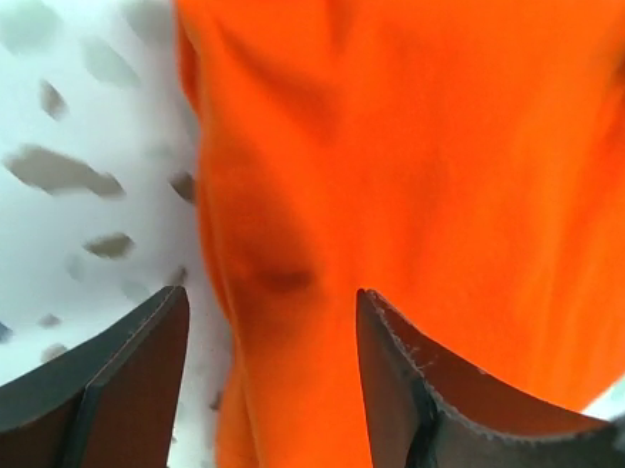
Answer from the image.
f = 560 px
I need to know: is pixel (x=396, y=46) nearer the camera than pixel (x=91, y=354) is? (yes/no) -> No.
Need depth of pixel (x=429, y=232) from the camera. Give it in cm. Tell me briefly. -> About 18.0 cm from the camera.
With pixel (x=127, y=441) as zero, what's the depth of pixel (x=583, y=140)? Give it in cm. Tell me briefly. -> By about 10.6 cm.
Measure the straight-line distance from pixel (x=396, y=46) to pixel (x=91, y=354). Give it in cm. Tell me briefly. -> Somewhere around 11.3 cm.
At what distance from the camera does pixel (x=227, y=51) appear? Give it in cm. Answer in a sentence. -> Its depth is about 14.2 cm.
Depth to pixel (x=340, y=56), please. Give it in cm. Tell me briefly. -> Approximately 15.2 cm.
